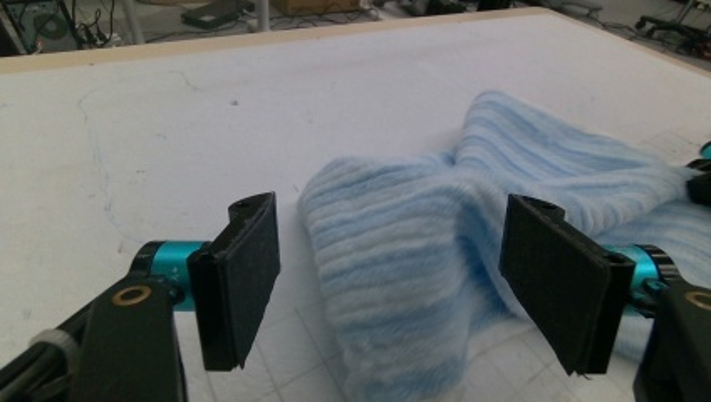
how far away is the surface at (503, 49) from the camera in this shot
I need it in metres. 0.413 m
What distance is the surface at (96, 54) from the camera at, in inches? 12.4 in
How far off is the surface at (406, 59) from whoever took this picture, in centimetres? 36.0 cm
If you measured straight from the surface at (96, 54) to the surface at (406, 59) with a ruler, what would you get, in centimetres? 28.1 cm
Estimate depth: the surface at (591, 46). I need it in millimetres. 462 mm
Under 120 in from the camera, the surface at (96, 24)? yes
